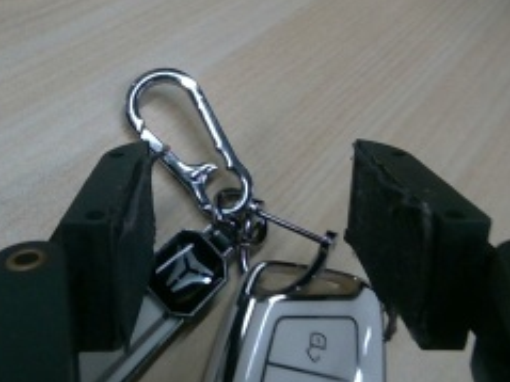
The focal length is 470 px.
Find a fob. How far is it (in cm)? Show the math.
Pixel: (299, 351)
Opposite edges: (220, 330), (380, 330)
Size in pixels = 380 - 220 = 160 px
True size ≈ 3.5 cm
Distance = focal length × true size / size in pixels = 470 × 3.5 / 160 = 10.3 cm
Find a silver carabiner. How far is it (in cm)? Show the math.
Pixel: (190, 173)
Opposite edges: (143, 77), (243, 210)
Size in pixels = √((243 - 143)² + (210 - 77)²) = 166 px
True size ≈ 4.5 cm
Distance = focal length × true size / size in pixels = 470 × 4.5 / 166 = 12.7 cm
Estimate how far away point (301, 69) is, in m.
0.152
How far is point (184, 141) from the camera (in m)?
0.127
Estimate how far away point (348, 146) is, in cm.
14.4
